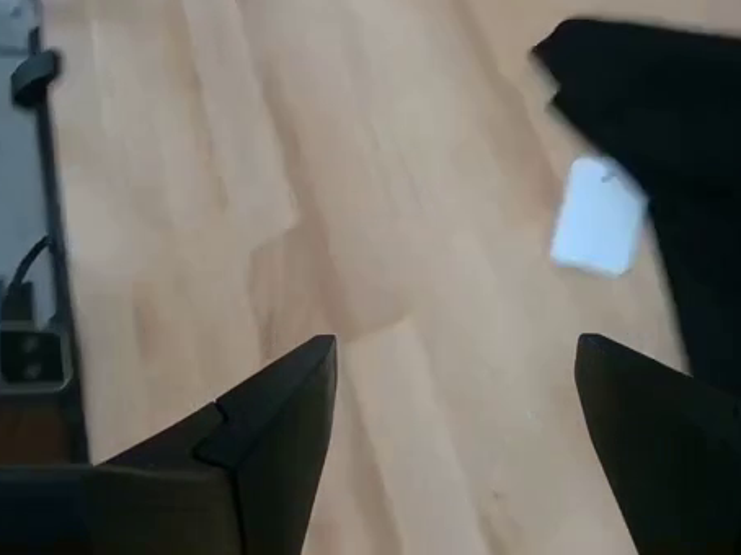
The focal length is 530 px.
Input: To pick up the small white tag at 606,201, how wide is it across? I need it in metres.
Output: around 0.036 m
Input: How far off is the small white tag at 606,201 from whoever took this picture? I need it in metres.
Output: around 0.245 m
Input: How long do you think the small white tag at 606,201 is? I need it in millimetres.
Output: around 52 mm
